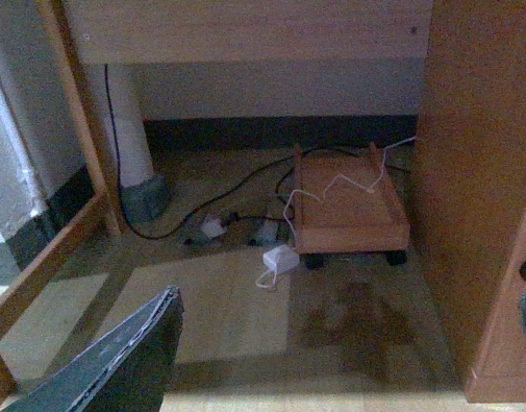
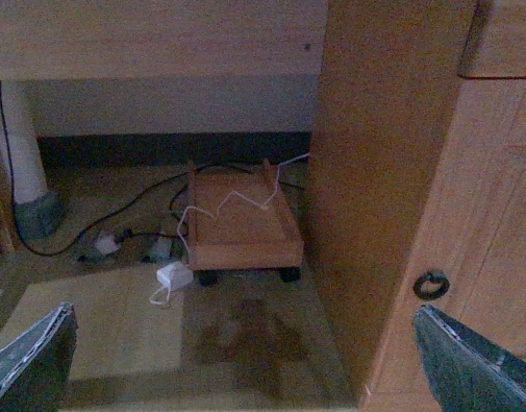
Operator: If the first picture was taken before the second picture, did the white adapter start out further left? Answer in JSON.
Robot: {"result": "no"}
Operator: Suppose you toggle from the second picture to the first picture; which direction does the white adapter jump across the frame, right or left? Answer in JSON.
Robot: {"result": "right"}
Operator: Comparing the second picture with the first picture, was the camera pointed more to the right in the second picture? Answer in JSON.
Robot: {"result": "yes"}
